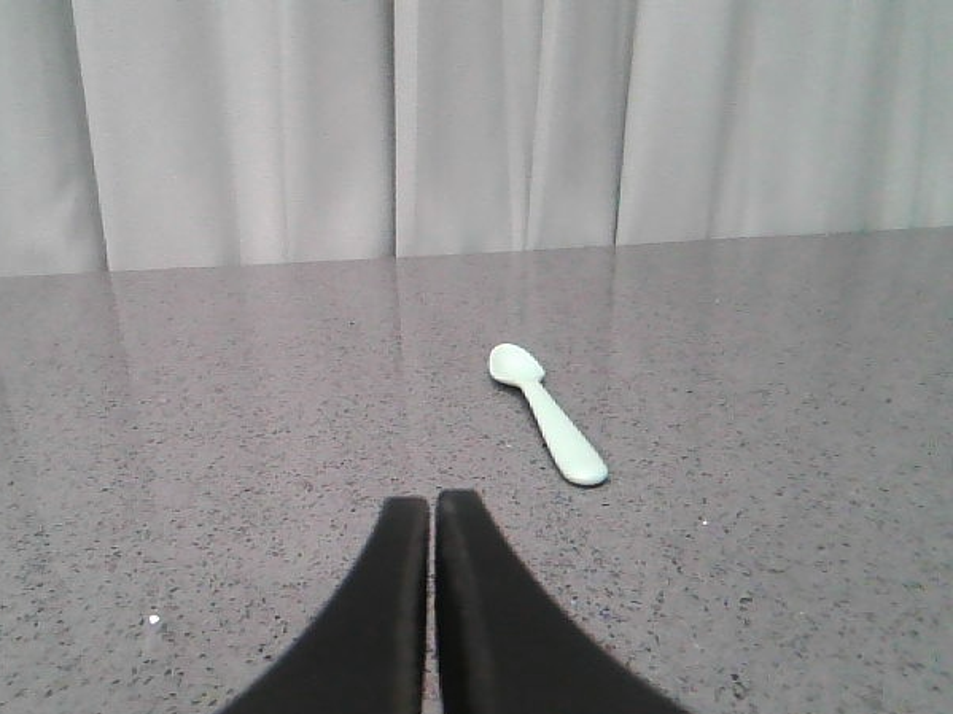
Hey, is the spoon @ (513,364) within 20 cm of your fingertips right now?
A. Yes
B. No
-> B.
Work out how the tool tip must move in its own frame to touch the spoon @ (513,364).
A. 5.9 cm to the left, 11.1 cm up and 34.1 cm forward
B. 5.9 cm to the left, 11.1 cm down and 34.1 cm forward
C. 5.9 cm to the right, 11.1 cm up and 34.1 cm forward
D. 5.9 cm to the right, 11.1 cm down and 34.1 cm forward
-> D.
